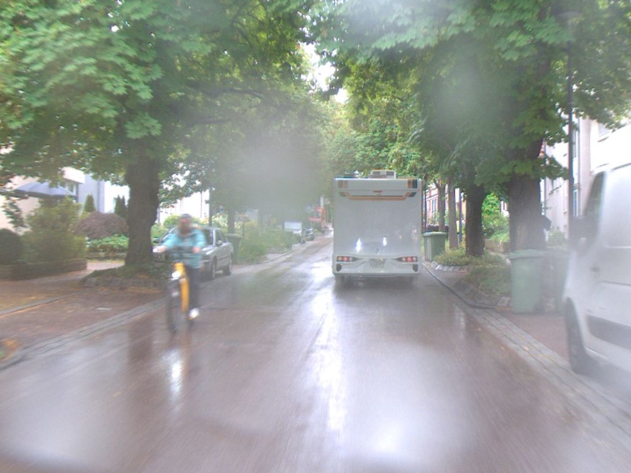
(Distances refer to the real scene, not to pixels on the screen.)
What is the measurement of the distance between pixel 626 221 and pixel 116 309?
11425 millimetres

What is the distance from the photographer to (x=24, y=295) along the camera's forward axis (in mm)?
19279

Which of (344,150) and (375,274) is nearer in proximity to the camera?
(375,274)

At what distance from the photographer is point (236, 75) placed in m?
28.5

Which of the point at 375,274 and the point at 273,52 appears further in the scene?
the point at 273,52

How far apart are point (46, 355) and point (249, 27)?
1567 centimetres

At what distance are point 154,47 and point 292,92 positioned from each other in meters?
4.37

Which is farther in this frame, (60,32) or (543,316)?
(60,32)

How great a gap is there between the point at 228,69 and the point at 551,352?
16085 mm

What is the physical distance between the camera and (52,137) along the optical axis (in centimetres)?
2246

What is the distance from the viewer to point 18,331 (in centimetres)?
1367

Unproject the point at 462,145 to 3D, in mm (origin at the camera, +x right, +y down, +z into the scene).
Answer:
(4569, -2699, 28917)

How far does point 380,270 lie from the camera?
22799 millimetres

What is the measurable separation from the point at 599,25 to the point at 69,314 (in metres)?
14.1

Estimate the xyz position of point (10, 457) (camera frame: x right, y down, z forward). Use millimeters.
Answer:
(-2054, 1424, 6548)

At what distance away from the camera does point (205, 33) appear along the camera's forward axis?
23755 millimetres

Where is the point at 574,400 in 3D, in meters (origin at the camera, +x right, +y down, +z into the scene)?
(2.28, 1.38, 8.12)

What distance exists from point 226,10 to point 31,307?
8.80m

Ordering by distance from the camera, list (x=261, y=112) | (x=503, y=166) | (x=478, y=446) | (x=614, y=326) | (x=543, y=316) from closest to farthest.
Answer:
(x=478, y=446), (x=614, y=326), (x=543, y=316), (x=503, y=166), (x=261, y=112)

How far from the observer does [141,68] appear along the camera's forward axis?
2180 centimetres

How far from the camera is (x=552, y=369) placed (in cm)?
1008

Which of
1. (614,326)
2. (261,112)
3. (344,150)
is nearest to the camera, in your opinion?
(614,326)

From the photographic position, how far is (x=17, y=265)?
23750 millimetres
